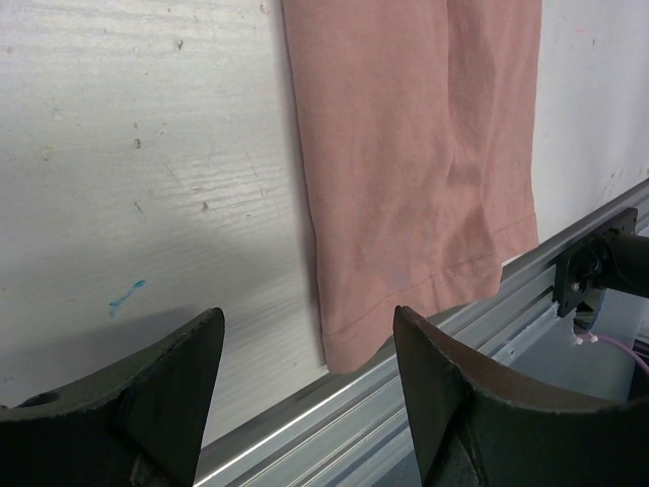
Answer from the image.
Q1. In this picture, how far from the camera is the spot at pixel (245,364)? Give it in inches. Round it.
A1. 7 in.

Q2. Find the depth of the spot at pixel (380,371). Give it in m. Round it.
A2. 0.24 m.

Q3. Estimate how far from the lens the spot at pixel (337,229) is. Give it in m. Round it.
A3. 0.18 m.

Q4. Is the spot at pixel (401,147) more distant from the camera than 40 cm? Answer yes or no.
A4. No.

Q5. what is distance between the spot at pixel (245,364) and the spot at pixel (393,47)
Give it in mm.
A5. 157 mm.

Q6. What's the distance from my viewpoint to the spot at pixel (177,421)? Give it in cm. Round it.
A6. 10 cm.

